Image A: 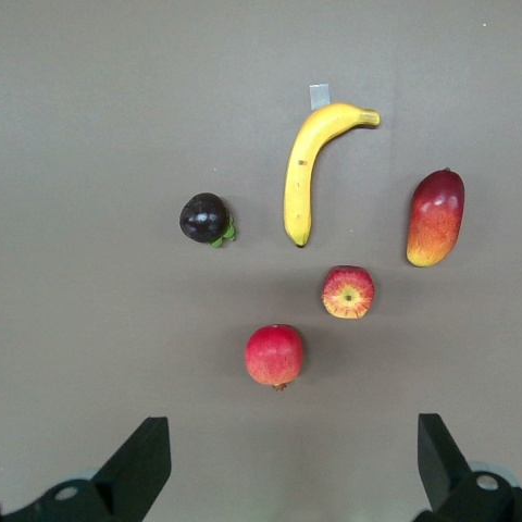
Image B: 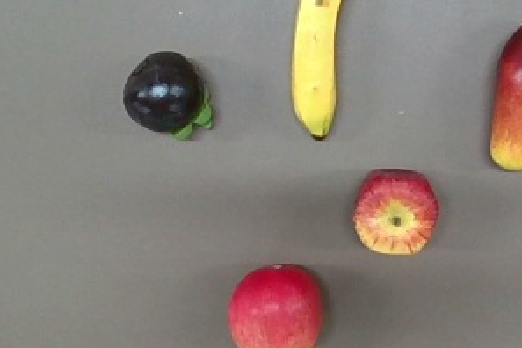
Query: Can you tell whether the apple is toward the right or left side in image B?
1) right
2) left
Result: 1
